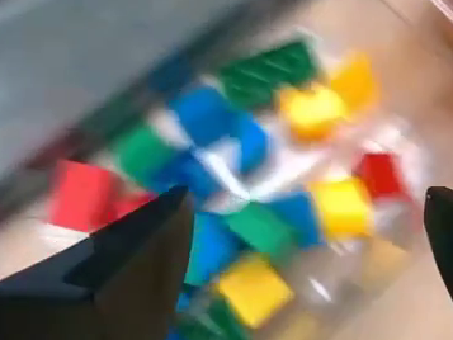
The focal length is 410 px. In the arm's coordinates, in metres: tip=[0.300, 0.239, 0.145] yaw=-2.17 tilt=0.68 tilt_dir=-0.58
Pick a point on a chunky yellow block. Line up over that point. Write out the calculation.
Chunky yellow block: at (341, 201)
Going straight down, the gripper lands at: (297, 248)
Gap right in the image ~ 0.026 m
Gap up in the image ~ 0.025 m
Image right, in the arm's axes = (cos(yaw), sin(yaw)) = (cos(-2.17), sin(-2.17)) = (-0.564, -0.826)
Image up, in the arm's axes = (-sin(yaw), cos(yaw)) = (0.826, -0.564)
Move = gap right * image right + gap up * image up = 0.026 * (-0.564, -0.826) + 0.025 * (0.826, -0.564) = (0.006, -0.036) m
Goal = tip + move = (0.300, 0.239) + (0.006, -0.036) = (0.306, 0.203) m
Distance to move = sqrt(0.006**2 + (-0.036)**2) = 0.036 m
Lined up to begin with (within 0.02 m)? 0.036 >= 0.02, so no
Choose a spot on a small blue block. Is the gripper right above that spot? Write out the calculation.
Small blue block: at (291, 206)
Going straight down, the gripper lands at: (297, 248)
Gap right in the image ~ -0.004 m
Gap up in the image ~ 0.022 m
Image right, in the arm's axes = (cos(yaw), sin(yaw)) = (cos(-2.17), sin(-2.17)) = (-0.564, -0.826)
Image up, in the arm's axes = (-sin(yaw), cos(yaw)) = (0.826, -0.564)
Move = gap right * image right + gap up * image up = -0.004 * (-0.564, -0.826) + 0.022 * (0.826, -0.564) = (0.020, -0.009) m
Goal = tip + move = (0.300, 0.239) + (0.020, -0.009) = (0.320, 0.230) m
Distance to move = sqrt(0.020**2 + (-0.009)**2) = 0.022 m
Lined up (within 0.02 m)? 0.022 >= 0.02, so no
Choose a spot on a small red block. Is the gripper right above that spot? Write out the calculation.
Small red block: at (85, 192)
Going straight down, the gripper lands at: (297, 248)
Gap right in the image ~ -0.120 m
Gap up in the image ~ 0.031 m
Image right, in the arm's axes = (cos(yaw), sin(yaw)) = (cos(-2.17), sin(-2.17)) = (-0.564, -0.826)
Image up, in the arm's axes = (-sin(yaw), cos(yaw)) = (0.826, -0.564)
Move = gap right * image right + gap up * image up = -0.120 * (-0.564, -0.826) + 0.031 * (0.826, -0.564) = (0.093, 0.082) m
Goal = tip + move = (0.300, 0.239) + (0.093, 0.082) = (0.393, 0.321) m
Distance to move = sqrt(0.093**2 + 0.082**2) = 0.124 m
Lined up (within 0.02 m)? 0.124 >= 0.02, so no
